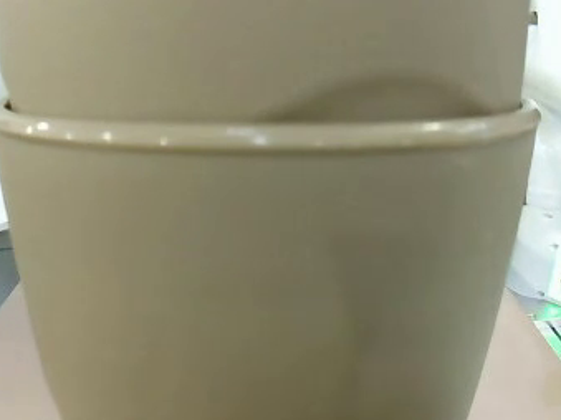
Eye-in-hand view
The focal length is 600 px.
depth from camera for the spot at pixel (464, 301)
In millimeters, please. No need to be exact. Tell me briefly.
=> Looks like 70 mm.
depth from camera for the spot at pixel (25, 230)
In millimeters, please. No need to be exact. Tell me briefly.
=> Looks like 67 mm.
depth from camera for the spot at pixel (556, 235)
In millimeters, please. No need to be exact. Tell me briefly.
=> Looks like 841 mm.
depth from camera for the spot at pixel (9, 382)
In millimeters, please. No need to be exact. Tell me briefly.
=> Looks like 532 mm.
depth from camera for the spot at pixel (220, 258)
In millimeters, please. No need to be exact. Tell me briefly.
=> Looks like 60 mm.
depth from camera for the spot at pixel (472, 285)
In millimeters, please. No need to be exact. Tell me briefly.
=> Looks like 70 mm.
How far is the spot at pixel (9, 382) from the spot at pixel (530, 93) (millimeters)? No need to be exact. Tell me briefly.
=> Best guess: 744 mm.
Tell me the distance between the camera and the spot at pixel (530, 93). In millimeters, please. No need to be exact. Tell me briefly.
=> Roughly 782 mm from the viewpoint.
